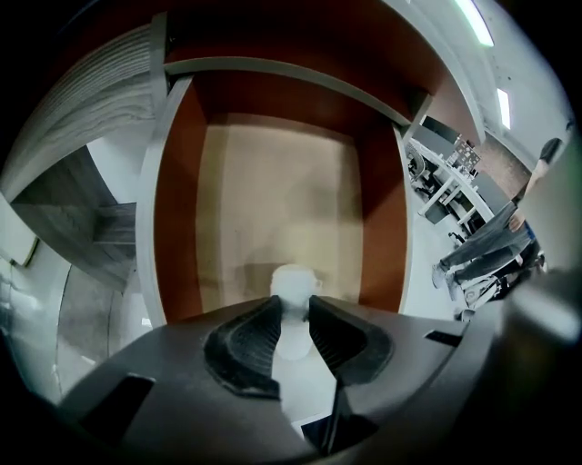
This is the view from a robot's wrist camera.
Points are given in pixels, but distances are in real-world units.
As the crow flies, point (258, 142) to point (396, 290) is 18cm.
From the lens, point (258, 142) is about 11cm away.
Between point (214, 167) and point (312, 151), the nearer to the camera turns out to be point (214, 167).
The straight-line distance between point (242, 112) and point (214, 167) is 6cm.
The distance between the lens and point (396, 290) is 10cm.
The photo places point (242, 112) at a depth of 10cm.
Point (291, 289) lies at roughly 10cm from the camera.
